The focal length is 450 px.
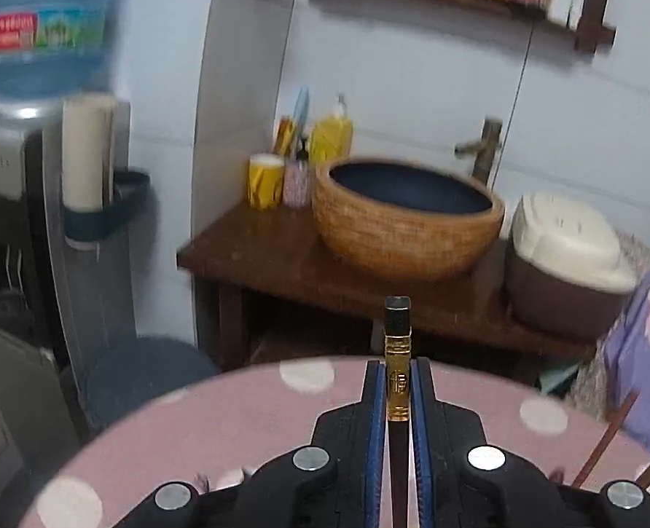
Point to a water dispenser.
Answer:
(17,207)

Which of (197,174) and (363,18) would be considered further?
(363,18)

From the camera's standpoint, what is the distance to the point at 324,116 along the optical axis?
1.092m

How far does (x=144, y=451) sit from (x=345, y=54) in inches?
37.68

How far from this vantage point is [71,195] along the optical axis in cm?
62.6

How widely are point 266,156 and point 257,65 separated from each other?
22.7 cm

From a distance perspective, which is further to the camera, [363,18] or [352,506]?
[363,18]

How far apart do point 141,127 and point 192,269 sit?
0.297 metres

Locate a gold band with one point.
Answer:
[398,351]

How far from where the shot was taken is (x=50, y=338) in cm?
71.3

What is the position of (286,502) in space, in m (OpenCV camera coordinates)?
(-0.007, 0.038, 0.064)

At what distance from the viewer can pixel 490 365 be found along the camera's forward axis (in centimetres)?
81.1

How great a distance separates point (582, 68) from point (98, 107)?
1.027 meters

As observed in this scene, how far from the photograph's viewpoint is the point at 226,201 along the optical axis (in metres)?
0.978

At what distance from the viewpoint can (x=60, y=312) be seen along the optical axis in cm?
72.2

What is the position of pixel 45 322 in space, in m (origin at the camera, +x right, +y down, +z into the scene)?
(-0.518, 0.106, 0.700)

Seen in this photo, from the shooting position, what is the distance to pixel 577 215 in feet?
2.321

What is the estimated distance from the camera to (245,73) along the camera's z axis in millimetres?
887

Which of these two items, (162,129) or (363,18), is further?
(363,18)
